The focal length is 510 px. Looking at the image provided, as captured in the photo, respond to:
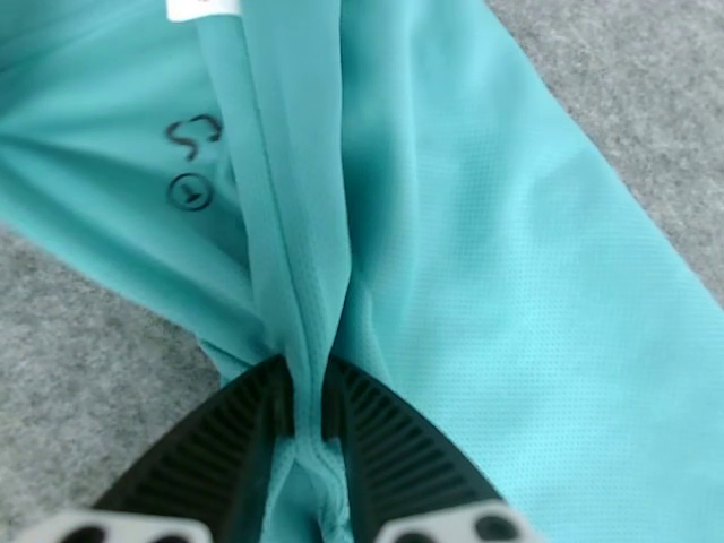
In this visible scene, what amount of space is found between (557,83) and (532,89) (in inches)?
0.64

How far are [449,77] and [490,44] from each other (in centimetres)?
1.6

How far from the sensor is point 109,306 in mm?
137

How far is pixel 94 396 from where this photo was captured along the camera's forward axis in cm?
13.3

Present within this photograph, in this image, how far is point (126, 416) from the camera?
0.133 meters

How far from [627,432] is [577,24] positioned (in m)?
0.124

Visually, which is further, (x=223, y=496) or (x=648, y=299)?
(x=648, y=299)

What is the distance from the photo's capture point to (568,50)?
0.161 metres

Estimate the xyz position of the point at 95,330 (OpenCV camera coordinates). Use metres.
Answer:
(-0.068, 0.017, 0.136)

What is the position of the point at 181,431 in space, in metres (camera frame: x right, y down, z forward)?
(-0.032, 0.030, 0.094)

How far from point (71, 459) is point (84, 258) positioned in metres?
0.051

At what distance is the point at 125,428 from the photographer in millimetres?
133

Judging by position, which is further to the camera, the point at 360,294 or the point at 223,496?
the point at 360,294

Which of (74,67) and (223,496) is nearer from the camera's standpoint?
(223,496)

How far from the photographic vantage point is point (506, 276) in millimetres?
141

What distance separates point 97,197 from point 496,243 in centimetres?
10.5

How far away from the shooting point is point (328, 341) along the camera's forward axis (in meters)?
0.129

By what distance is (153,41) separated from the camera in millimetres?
136

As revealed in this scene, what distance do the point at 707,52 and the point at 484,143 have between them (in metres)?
0.088

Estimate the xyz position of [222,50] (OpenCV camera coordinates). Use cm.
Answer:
(-3.6, -5.8, 13.9)

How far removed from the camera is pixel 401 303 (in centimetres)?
13.7
